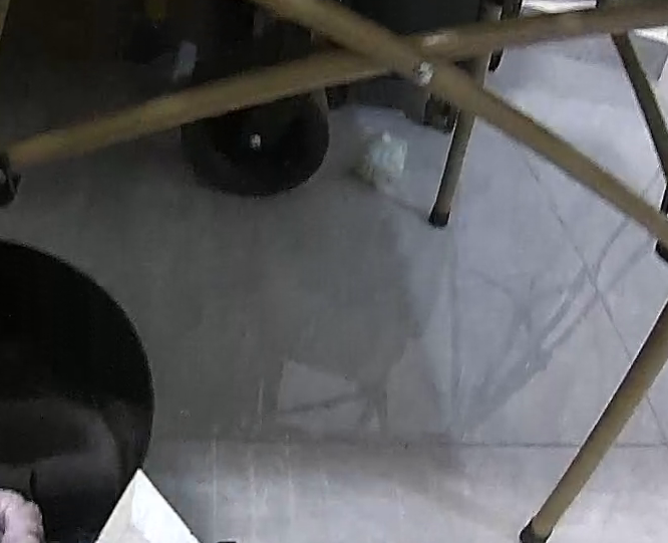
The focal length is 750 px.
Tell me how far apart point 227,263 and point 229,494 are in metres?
0.28

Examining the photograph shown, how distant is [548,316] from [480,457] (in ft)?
0.76

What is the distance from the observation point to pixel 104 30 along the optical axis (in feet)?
3.80

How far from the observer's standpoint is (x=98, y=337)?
33.8 centimetres

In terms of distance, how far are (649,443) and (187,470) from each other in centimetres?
46.4

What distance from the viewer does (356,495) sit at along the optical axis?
59.0 cm

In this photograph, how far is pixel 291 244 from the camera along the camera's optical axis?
0.82m

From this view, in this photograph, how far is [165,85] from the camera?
1053 millimetres

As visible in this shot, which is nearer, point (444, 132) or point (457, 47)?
point (457, 47)

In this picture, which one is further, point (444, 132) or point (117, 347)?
point (444, 132)

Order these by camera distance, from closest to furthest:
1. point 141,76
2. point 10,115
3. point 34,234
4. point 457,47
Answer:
point 457,47 → point 34,234 → point 10,115 → point 141,76

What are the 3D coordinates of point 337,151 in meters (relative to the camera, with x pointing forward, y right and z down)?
(0.988, 0.008, -0.159)

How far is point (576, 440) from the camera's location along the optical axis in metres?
0.68

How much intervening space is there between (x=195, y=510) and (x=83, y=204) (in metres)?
0.41

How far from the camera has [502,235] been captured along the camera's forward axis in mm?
914

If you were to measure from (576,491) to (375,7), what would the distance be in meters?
0.65

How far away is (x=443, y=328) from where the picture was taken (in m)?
0.76

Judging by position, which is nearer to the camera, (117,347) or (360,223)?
(117,347)

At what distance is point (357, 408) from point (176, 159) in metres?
0.42

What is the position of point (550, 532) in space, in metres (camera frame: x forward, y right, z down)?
(0.568, 0.185, 0.203)

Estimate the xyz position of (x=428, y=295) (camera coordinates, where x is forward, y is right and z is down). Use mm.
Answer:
(799, 102, 24)

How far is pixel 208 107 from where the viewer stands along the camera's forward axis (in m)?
0.32

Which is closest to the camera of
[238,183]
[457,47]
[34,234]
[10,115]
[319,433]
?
[457,47]
